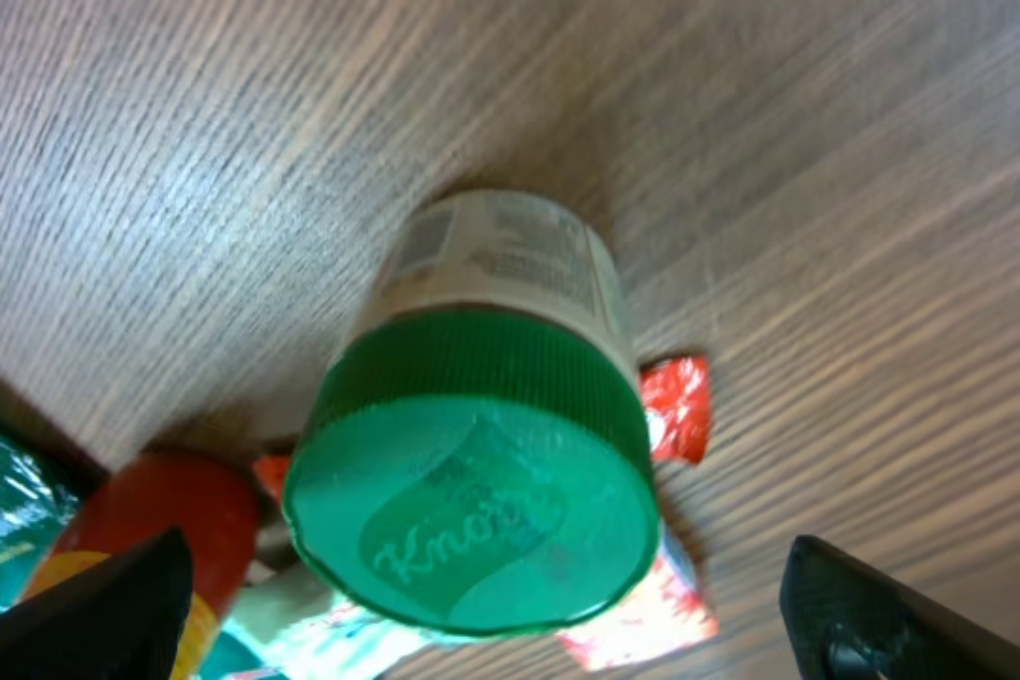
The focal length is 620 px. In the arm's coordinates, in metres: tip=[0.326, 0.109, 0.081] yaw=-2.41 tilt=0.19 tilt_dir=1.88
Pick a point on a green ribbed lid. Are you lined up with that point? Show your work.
Green ribbed lid: pixel (469, 499)
Going straight down, the gripper lands at: (490, 518)
Gap right in the picture ≈ -0.004 m
Gap up in the picture ≈ 0.003 m
Picture right, in the arm's axes = (cos(yaw), sin(yaw)) = (cos(-2.41), sin(-2.41)) = (-0.744, -0.668)
Picture up, in the arm's axes = (-sin(yaw), cos(yaw)) = (0.668, -0.744)
Move = gap right · picture right + gap up · picture up = -0.004 · (-0.744, -0.668) + 0.003 · (0.668, -0.744) = (0.005, 0.000) m
New position = tip + move = (0.326, 0.109) + (0.005, 0.000) = (0.331, 0.109) m
Distance to move = √(0.005² + 0.000²) = 0.005 m
Lined up (within 0.02 m)? 0.005 < 0.02, so yes
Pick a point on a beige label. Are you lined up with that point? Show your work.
Beige label: pixel (495, 248)
Going straight down, the gripper lands at: (490, 518)
Gap right in the picture ≈ -0.003 m
Gap up in the picture ≈ 0.028 m
Picture right, in the arm's axes = (cos(yaw), sin(yaw)) = (cos(-2.41), sin(-2.41)) = (-0.744, -0.668)
Picture up, in the arm's axes = (-sin(yaw), cos(yaw)) = (0.668, -0.744)
Move = gap right · picture right + gap up · picture up = -0.003 · (-0.744, -0.668) + 0.028 · (0.668, -0.744) = (0.021, -0.019) m
New position = tip + move = (0.326, 0.109) + (0.021, -0.019) = (0.347, 0.090) m
Distance to move = √(0.021² + (-0.019)²) = 0.028 m
Lined up (within 0.02 m)? 0.028 ≥ 0.02, so no
